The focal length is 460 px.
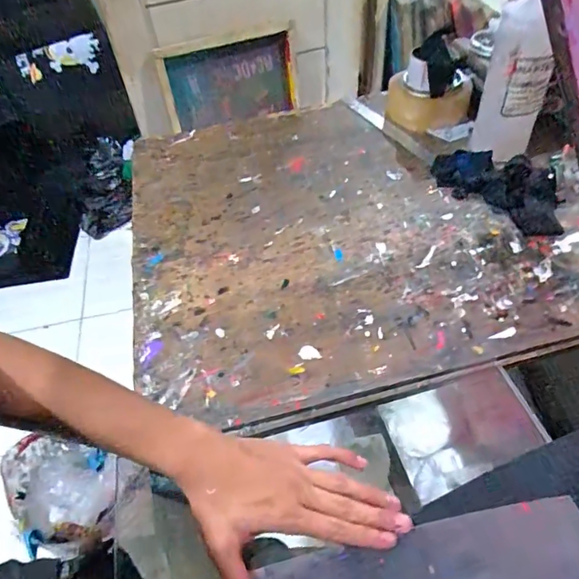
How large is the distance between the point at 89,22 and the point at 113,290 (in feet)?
3.05

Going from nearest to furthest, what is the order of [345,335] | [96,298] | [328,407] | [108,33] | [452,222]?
[328,407] → [345,335] → [452,222] → [96,298] → [108,33]

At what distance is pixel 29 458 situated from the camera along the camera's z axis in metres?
0.87

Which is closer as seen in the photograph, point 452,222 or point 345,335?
point 345,335

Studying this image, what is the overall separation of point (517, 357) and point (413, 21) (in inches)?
50.99

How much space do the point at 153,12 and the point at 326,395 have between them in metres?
1.40

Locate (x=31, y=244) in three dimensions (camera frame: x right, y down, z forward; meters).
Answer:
(-0.913, -0.159, 1.638)

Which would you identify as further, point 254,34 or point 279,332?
point 254,34

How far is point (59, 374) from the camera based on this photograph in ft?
1.34

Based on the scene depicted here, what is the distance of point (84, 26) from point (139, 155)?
46.31 inches

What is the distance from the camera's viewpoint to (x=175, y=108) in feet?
4.99

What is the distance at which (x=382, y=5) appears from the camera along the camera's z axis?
4.441 feet

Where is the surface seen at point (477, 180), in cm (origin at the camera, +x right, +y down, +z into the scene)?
(26.6, -15.4, 65.6)

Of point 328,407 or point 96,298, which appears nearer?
point 328,407

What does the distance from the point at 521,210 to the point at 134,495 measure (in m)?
0.76

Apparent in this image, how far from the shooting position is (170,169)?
790 millimetres

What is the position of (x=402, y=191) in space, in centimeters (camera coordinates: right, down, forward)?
(16.5, -14.3, 67.9)

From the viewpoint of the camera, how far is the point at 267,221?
2.174 ft

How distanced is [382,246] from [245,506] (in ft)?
1.20

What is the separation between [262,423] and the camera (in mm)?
466

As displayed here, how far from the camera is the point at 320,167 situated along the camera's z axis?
721 millimetres

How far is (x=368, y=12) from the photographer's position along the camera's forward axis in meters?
1.35

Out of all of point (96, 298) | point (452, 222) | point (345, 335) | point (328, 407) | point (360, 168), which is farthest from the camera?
point (96, 298)
